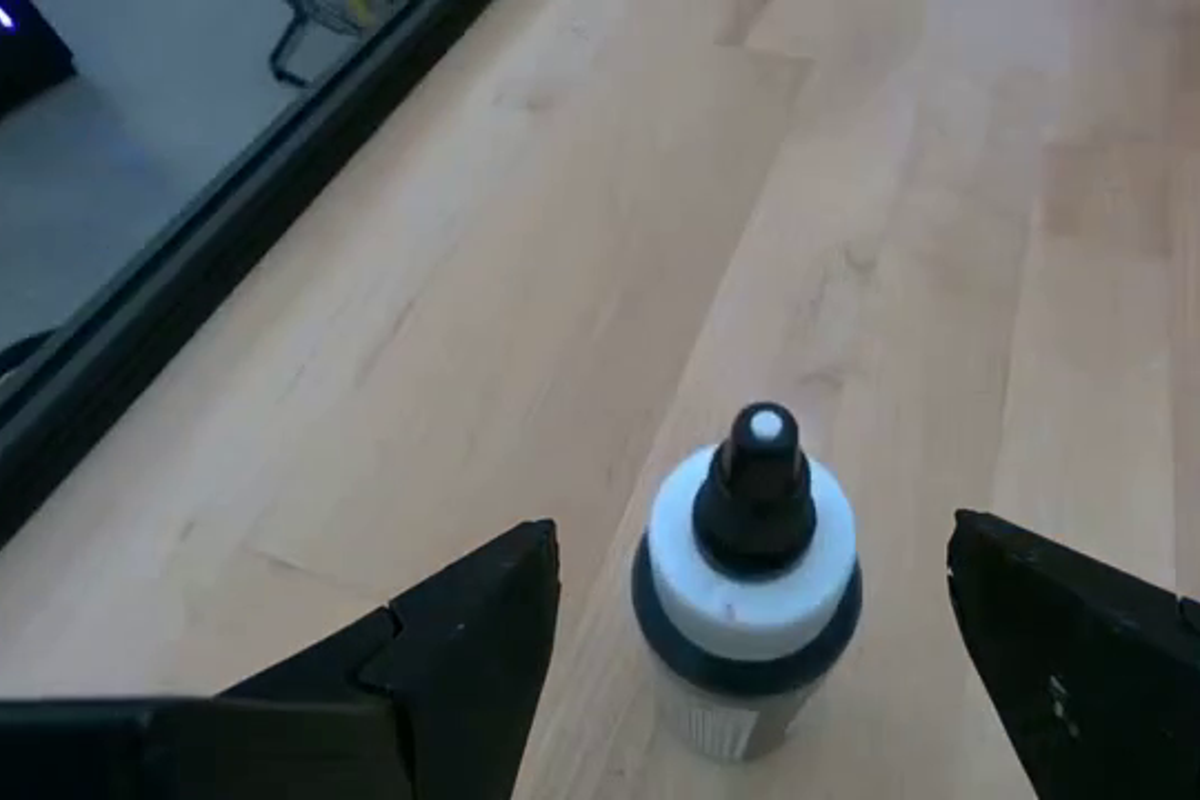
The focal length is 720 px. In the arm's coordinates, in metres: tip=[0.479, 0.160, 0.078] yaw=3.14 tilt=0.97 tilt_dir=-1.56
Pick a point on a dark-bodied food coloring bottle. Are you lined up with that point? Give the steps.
Dark-bodied food coloring bottle: pixel (750, 554)
Spot straight below the gripper: (750, 533)
Error right in the picture: about -0.001 m
Error up in the picture: about -0.010 m
Picture right, in the arm's axes = (cos(yaw), sin(yaw)) = (cos(3.14), sin(3.14)) = (-1.000, 0.002)
Picture up, in the arm's axes = (-sin(yaw), cos(yaw)) = (-0.002, -1.000)
Move = error right * picture right + error up * picture up = -0.001 * (-1.000, 0.002) + (-0.010) * (-0.002, -1.000) = (0.001, 0.010) m
Goal = tip + move = (0.479, 0.160) + (0.001, 0.010) = (0.480, 0.170) m
Length of the move = sqrt(0.001^2 + 0.010^2) = 0.010 m
Lined up (within 0.02 m)? 0.010 < 0.02, so yes
